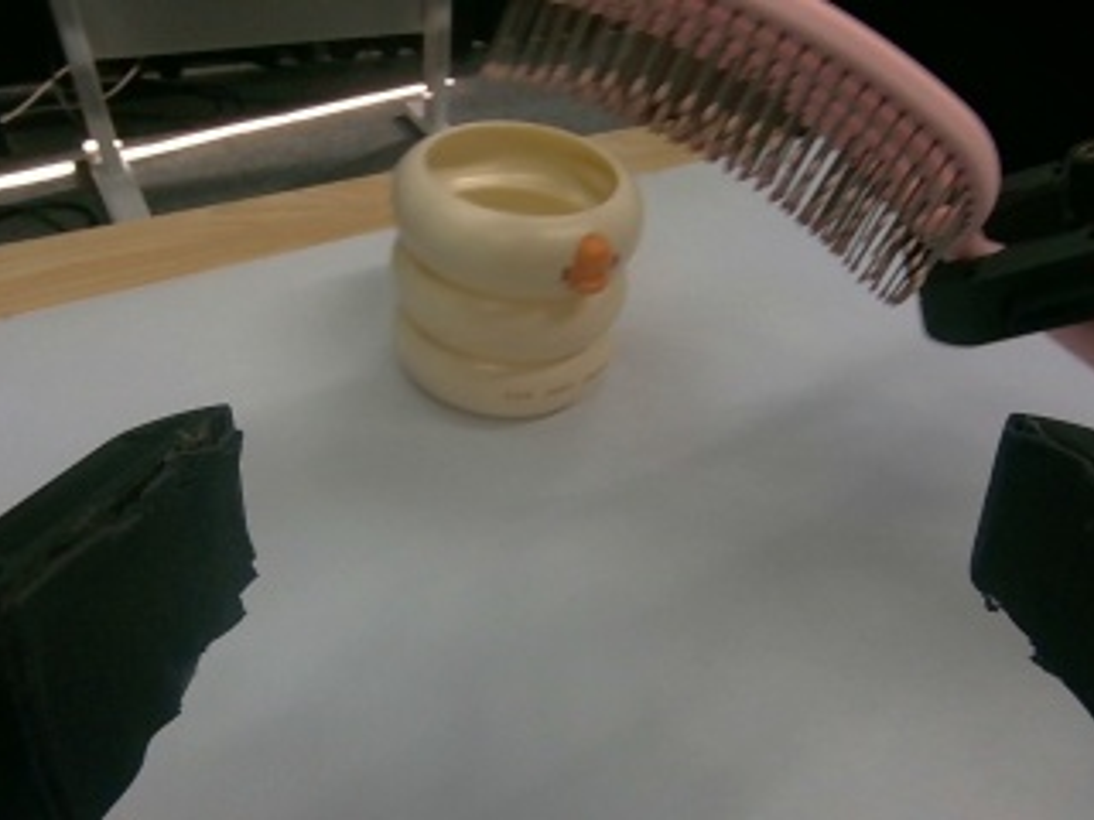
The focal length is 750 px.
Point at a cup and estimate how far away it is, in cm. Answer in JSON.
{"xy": [517, 275], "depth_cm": 27.3}
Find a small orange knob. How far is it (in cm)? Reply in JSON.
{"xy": [593, 261], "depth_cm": 27.4}
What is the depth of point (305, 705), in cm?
23.3
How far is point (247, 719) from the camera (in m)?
0.228
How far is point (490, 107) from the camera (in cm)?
208.4
